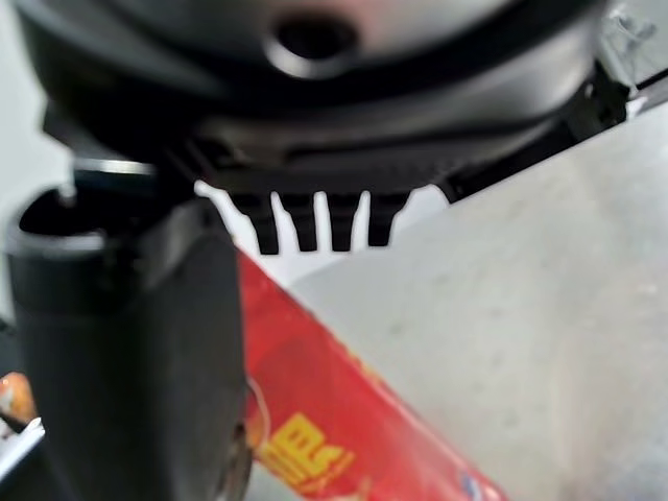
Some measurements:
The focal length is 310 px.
Query: How far away does the spot at pixel <333, 207> sit from the point where this was shot?
Result: It's 12.2 cm away.
Query: From this vantage point, how far off is the spot at pixel <626, 456>?
Result: The depth is 14.9 cm.
Query: Check which of the spot at pixel <296, 55> and the spot at pixel <491, 396> is farther from the camera.
Result: Probably the spot at pixel <491, 396>.
Query: Say whether the spot at pixel <231, 409> sits closer to the lens than the spot at pixel <556, 332> does.
Result: yes
